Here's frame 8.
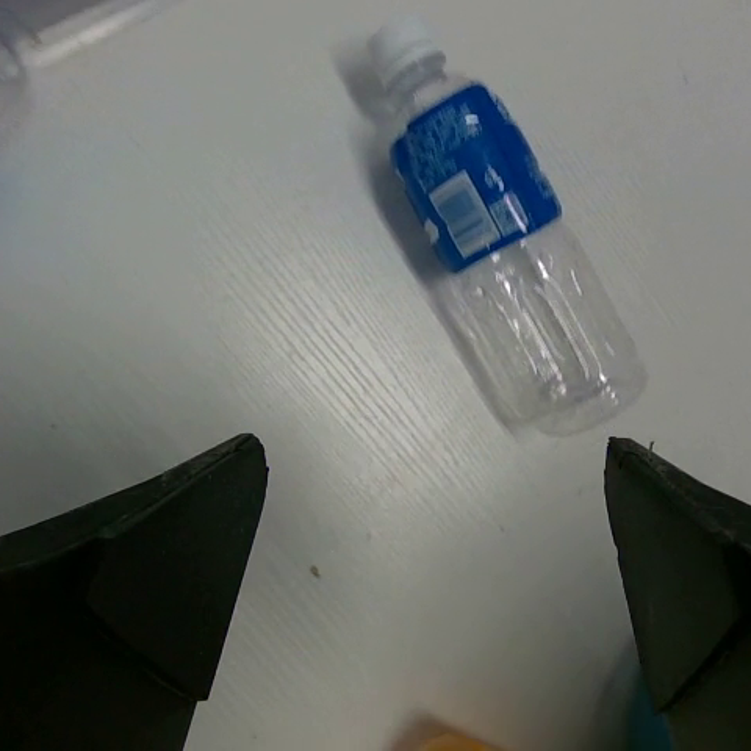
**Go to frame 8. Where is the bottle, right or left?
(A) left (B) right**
B

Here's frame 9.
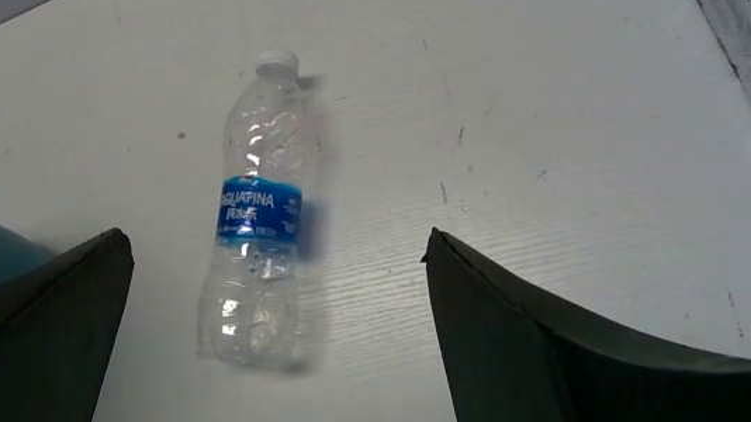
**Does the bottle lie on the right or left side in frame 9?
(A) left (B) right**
A

